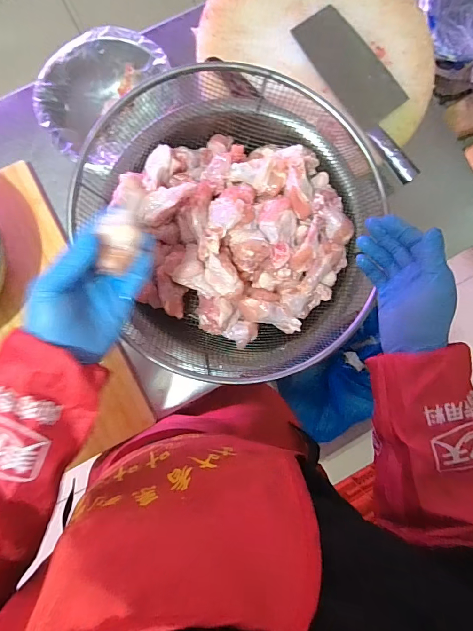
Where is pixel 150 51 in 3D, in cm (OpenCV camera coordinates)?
(-12.8, -39.2, 55.6)

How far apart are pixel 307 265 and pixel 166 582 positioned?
40.3cm

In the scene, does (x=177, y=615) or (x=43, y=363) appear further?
(x=43, y=363)

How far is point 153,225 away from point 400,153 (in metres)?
0.43

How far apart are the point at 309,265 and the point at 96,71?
0.45 meters

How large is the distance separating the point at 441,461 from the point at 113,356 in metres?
0.47

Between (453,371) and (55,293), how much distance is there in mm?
365

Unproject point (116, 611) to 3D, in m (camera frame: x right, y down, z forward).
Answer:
(-0.062, 0.152, 0.193)

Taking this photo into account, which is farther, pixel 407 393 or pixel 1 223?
pixel 1 223

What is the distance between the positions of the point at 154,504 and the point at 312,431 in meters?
0.93

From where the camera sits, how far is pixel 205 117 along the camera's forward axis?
543mm

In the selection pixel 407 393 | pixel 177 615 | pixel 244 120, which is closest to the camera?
pixel 177 615

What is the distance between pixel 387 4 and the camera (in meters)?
0.65

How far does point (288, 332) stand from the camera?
1.772ft

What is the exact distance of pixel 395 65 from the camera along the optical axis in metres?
0.65

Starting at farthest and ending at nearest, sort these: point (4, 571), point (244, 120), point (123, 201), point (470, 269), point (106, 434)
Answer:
point (470, 269) → point (106, 434) → point (244, 120) → point (123, 201) → point (4, 571)

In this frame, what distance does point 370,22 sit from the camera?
0.65 metres

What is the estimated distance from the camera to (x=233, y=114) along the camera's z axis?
1.782 feet

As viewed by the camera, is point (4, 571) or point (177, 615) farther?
point (4, 571)

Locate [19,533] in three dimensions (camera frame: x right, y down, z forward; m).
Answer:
(-0.177, 0.177, 0.305)

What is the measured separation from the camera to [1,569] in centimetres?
29.0

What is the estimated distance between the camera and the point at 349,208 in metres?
0.55

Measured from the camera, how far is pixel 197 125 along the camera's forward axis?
0.55m
